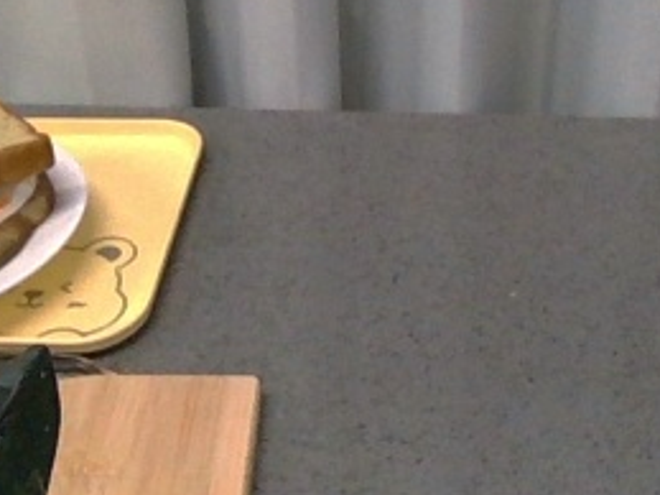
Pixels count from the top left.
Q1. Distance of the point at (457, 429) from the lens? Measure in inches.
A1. About 19 inches from the camera.

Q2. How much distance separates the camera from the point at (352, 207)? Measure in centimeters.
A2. Looks like 64 centimeters.

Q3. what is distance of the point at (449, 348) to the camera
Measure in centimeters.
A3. It's about 53 centimeters away.

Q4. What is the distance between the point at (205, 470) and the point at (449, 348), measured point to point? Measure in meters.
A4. I'd say 0.15 meters.

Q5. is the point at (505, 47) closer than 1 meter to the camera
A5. Yes.

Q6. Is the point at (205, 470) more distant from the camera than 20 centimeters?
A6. Yes.

